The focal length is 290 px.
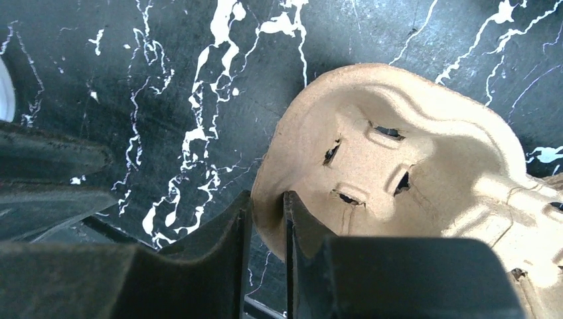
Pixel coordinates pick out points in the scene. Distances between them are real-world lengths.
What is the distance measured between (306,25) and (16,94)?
20.6 cm

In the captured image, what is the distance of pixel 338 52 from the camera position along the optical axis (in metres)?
0.156

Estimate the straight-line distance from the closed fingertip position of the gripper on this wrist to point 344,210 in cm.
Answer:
5.5

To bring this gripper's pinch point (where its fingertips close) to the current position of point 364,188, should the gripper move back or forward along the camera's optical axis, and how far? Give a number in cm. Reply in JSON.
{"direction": "forward", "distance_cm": 2.4}

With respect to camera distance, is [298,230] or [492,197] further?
[492,197]

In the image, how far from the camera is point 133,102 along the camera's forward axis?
7.37 inches

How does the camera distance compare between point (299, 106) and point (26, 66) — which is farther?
point (26, 66)

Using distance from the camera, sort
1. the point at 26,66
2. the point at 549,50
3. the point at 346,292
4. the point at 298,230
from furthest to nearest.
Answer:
the point at 26,66 > the point at 549,50 > the point at 298,230 > the point at 346,292

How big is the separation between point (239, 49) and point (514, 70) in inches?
5.72

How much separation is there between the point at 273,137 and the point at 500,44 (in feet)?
0.404

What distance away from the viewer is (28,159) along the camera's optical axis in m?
0.122

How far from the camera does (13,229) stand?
4.65 inches

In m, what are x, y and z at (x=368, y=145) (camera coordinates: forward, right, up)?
(0.165, 0.049, 0.009)

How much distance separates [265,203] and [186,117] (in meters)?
0.087

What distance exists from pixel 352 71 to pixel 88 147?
0.409 ft

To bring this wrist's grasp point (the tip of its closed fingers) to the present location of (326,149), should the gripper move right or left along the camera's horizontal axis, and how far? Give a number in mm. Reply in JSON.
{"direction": "right", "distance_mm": 34}

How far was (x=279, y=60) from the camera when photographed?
0.535ft

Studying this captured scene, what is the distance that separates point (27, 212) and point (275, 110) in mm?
126

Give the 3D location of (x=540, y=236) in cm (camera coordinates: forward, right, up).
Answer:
(12.4, 11.3, -3.2)

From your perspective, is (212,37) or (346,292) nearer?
(346,292)

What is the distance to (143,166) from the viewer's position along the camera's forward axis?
20.4 cm

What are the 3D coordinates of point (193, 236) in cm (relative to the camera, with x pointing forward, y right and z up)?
(8.7, -2.7, -2.2)

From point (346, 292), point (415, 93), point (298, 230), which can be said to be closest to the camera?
point (346, 292)

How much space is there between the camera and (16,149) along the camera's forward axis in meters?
0.116

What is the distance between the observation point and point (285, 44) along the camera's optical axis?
15.9 cm

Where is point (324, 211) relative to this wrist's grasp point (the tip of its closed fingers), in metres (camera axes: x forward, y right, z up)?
(0.023, 0.033, -0.012)

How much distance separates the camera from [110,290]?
0.109ft
